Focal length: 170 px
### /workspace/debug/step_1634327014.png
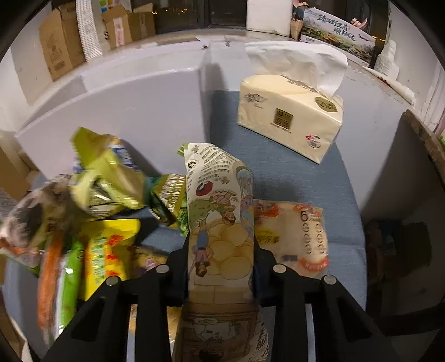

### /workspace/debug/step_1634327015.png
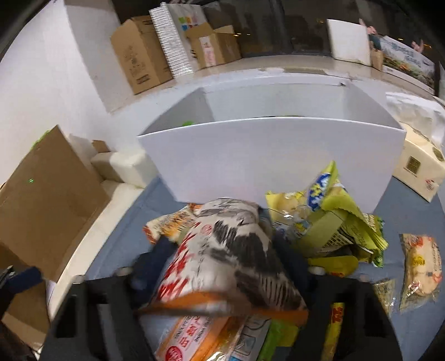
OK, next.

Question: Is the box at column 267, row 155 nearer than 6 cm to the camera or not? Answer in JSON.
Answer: {"value": false}

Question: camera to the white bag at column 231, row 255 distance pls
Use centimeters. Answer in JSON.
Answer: {"value_cm": 8.3}

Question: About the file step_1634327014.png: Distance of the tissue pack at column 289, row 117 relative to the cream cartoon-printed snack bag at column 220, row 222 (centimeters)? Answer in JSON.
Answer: {"value_cm": 16.1}

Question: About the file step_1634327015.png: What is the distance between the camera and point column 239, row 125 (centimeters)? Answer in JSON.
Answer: {"value_cm": 13.1}

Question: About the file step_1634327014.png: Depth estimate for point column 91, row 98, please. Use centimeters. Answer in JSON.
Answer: {"value_cm": 9.7}

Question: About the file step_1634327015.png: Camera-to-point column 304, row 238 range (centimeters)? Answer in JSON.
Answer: {"value_cm": 10.9}

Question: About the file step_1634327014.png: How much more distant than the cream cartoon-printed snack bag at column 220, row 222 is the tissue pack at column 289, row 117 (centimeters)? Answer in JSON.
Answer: {"value_cm": 8.6}

